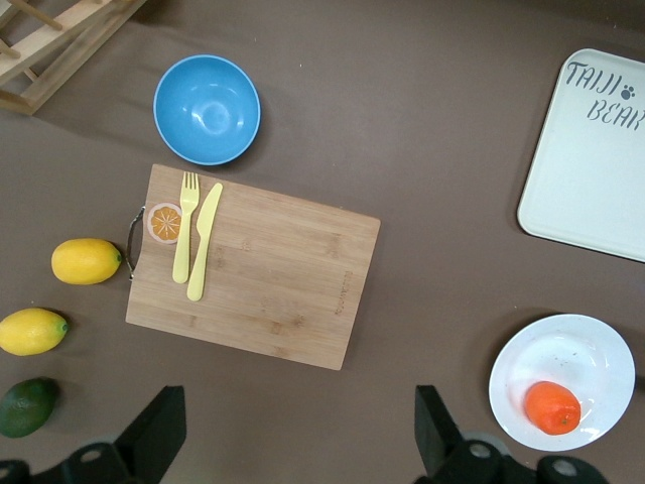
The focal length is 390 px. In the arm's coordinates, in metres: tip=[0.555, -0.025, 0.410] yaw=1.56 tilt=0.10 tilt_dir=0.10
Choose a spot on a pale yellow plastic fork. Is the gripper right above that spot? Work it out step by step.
Pale yellow plastic fork: pixel (188, 199)
Going straight down, the gripper lands at: (315, 236)
Offset right in the picture ≈ -0.175 m
Offset up in the picture ≈ 0.057 m
Picture right, in the arm's axes = (cos(yaw), sin(yaw)) = (cos(1.56), sin(1.56)) = (0.011, 1.000)
Picture up, in the arm's axes = (-sin(yaw), cos(yaw)) = (-1.000, 0.011)
Move = offset right · picture right + offset up · picture up = -0.175 · (0.011, 1.000) + 0.057 · (-1.000, 0.011) = (-0.059, -0.174) m
Goal = tip + move = (0.555, -0.025) + (-0.059, -0.174) = (0.496, -0.199) m
Length of the move = √((-0.059)² + (-0.174)²) = 0.184 m
Lined up (within 0.02 m)? 0.184 ≥ 0.02, so no
